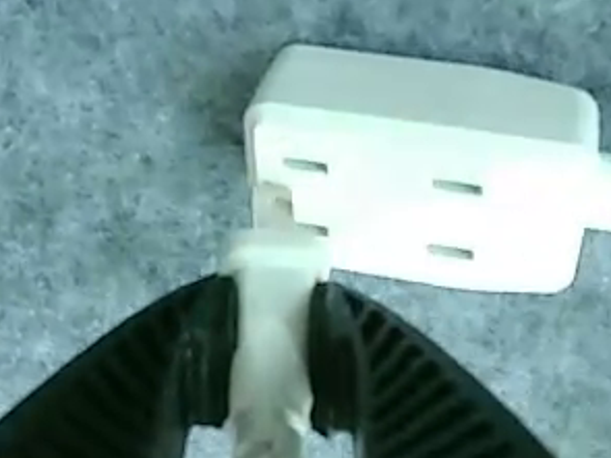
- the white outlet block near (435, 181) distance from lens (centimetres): 13
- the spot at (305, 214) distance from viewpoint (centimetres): 13
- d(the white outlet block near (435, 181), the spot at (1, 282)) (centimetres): 9
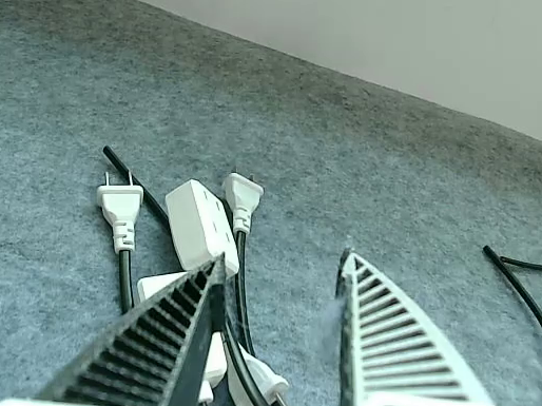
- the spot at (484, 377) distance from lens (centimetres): 24
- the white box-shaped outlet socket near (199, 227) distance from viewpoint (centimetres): 22
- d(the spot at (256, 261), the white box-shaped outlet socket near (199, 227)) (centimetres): 4
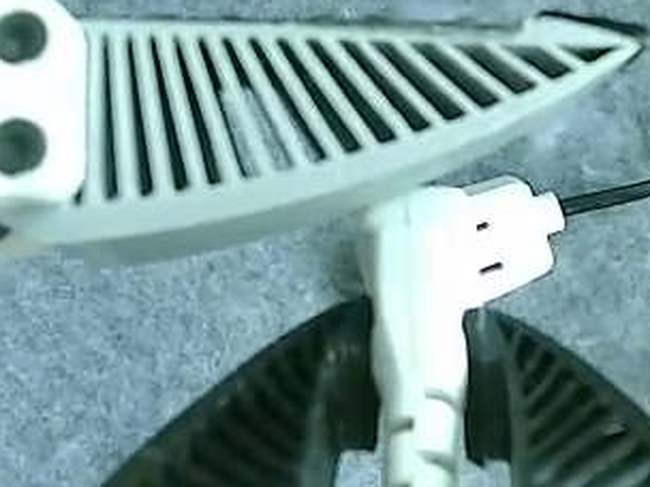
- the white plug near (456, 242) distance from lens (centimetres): 13
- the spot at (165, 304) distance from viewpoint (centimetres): 28
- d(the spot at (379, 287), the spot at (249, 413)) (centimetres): 2
